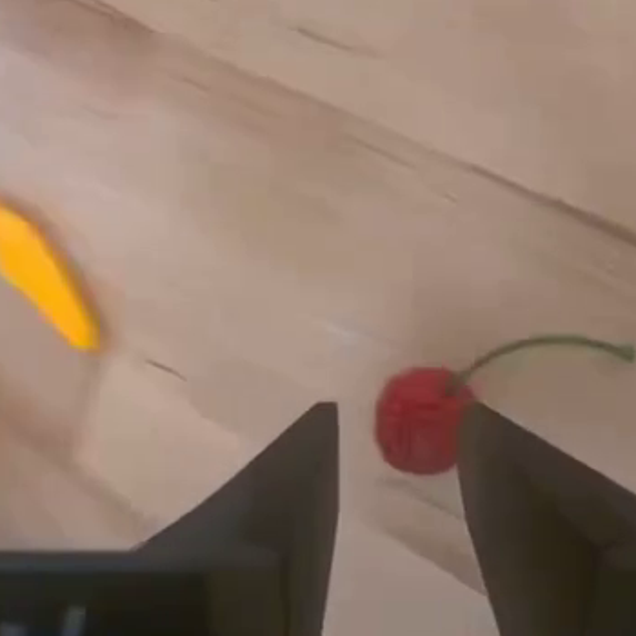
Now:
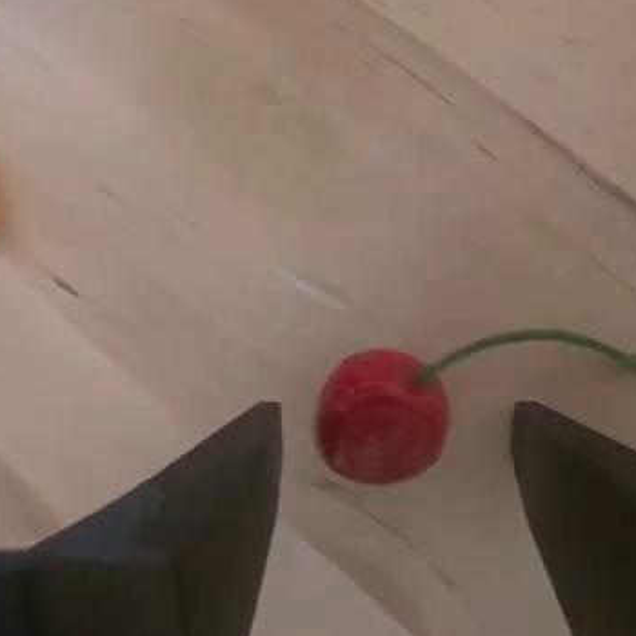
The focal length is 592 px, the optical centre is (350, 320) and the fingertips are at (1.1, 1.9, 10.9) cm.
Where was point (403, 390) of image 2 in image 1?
[439, 397]
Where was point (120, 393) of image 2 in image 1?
[220, 442]
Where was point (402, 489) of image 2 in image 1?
[448, 474]
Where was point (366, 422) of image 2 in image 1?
[412, 426]
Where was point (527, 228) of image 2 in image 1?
[509, 253]
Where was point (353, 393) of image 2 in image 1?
[400, 404]
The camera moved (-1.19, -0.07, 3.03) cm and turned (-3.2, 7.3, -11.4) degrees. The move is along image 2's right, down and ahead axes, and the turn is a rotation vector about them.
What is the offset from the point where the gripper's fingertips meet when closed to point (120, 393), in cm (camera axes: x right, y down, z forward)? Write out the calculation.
Match in image 1: (220, 442)
Lens distortion: small
With the camera's turn undone = (220, 442) rotated by (3.2, -7.3, 11.4) degrees = (121, 376)
Parallax in y = 376 - 393 = -17 px
Pixels from centre = 376 - 320 = 56 px
Depth = (focal length * move down - pixels from centre * move ahead) / parallax = (592 * (-0.07) - 56 * 3.03) / (-17) = (-41.44 - 169.68) / (-17) = -211.12 / (-17) = 12.4 cm
Right of the camera = (x - centre x) * depth / focal length = (120 - 350) * 12.4 / 592 = -4.8 cm
Down from the camera = (y - centre y) * depth / focal length = (393 - 320) * 12.4 / 592 = 1.5 cm
From the fingertips = (right, down, depth) - fingertips = (-4.8, 1.5, 12.4) - (1.1, 1.9, 10.9) = (-5.9, -0.4, 1.5) cm
Would closing now pinch that exact spot? no
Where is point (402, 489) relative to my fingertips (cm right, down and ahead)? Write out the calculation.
Match in image 1: (448, 474)
Lens distortion: small
With the camera's turn undone = (448, 474) rotated by (3.2, -7.3, 11.4) degrees = (343, 447)
Parallax in x = 343 - 402 = -59 px
Pixels from centre = 343 - 350 = -7 px
Depth = (focal length * move right - pixels from centre * move ahead) / parallax = (592 * (-1.19) - (-7) * 3.03) / (-59) = (-704.48 - (-21.21)) / (-59) = -683.27 / (-59) = 11.6 cm
Right of the camera = (x - centre x) * depth / focal length = (402 - 350) * 11.6 / 592 = 1.0 cm
Down from the camera = (y - centre y) * depth / focal length = (489 - 320) * 11.6 / 592 = 3.3 cm
From the fingertips = (right, down, depth) - fingertips = (1.0, 3.3, 11.6) - (1.1, 1.9, 10.9) = (-0.1, 1.4, 0.7) cm
Would closing now pinch that exact spot? maybe
